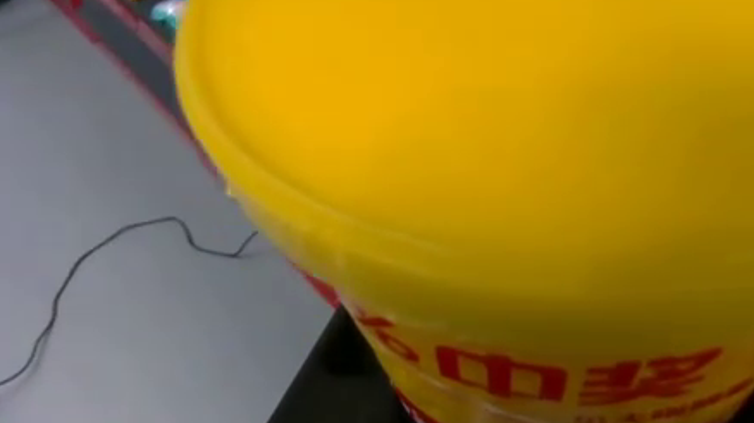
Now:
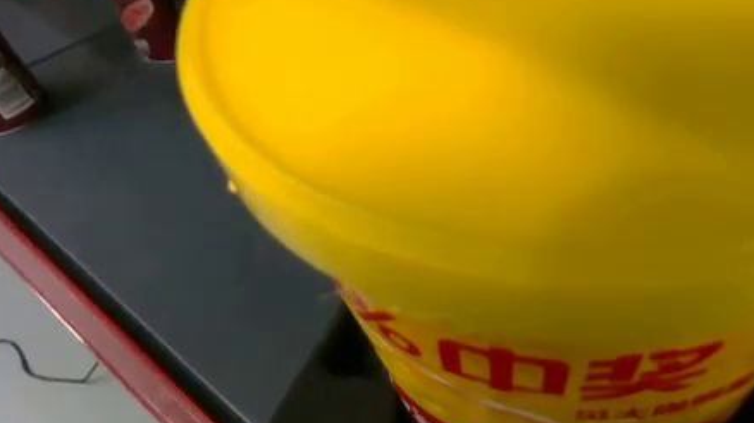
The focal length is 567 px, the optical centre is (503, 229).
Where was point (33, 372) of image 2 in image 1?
[196, 244]
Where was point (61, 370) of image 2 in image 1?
[219, 243]
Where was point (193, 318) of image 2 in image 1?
hidden
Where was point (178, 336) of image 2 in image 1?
hidden
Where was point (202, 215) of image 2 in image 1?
hidden
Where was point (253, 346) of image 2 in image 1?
hidden
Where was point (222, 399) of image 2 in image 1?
hidden
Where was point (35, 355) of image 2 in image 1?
[196, 232]
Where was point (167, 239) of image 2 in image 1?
hidden
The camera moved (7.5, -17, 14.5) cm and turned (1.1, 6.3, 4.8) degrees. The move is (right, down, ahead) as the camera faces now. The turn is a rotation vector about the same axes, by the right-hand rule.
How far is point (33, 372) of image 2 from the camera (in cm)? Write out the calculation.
Same point in image 1: (196, 244)
Lens distortion: small
With the camera's turn undone = (196, 244) rotated by (-1.1, -6.3, -4.8) degrees = (113, 287)
Parallax in y = 287 - 372 = -85 px
Pixels from centre = 287 - 229 = 58 px
Depth = (focal length * move down - pixels from centre * move ahead) / parallax = (567 * (-17) - 58 * 14.5) / (-85) = (-9639 - 841) / (-85) = -10480 / (-85) = 123.3 cm
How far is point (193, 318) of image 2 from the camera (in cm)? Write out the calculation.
Same point in image 1: hidden, so can't triangulate
Estimated depth: about 33.2 cm
